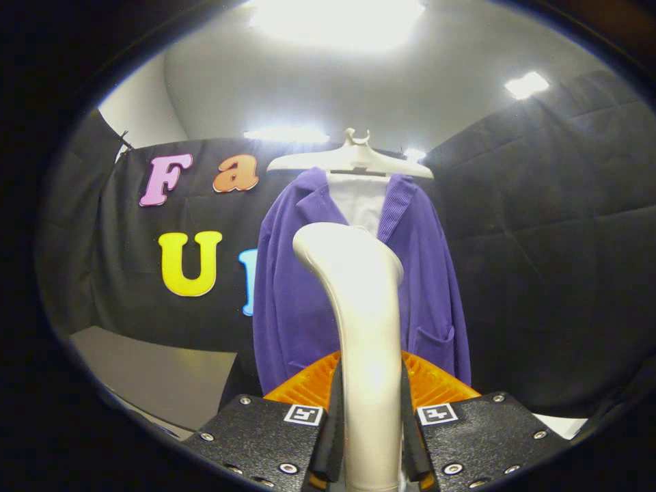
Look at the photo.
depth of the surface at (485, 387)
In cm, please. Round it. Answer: 52 cm
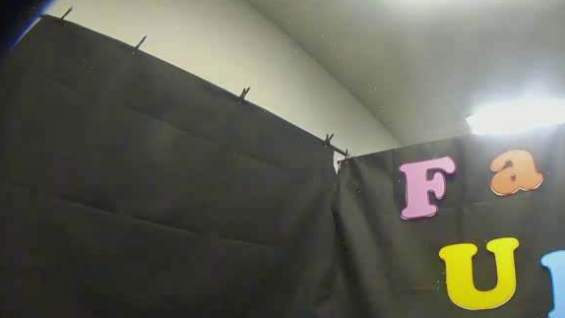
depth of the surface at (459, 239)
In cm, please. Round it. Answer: 110 cm
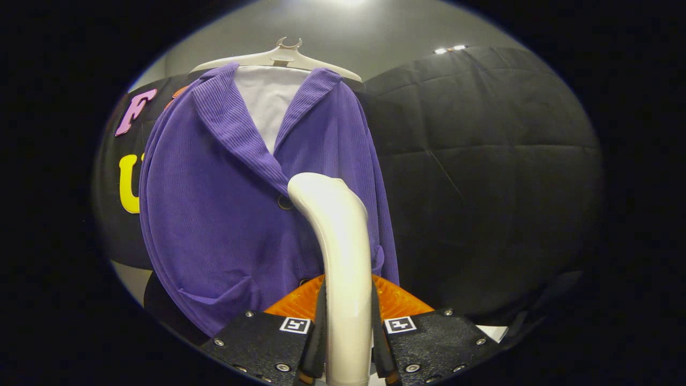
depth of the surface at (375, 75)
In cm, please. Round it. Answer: 84 cm
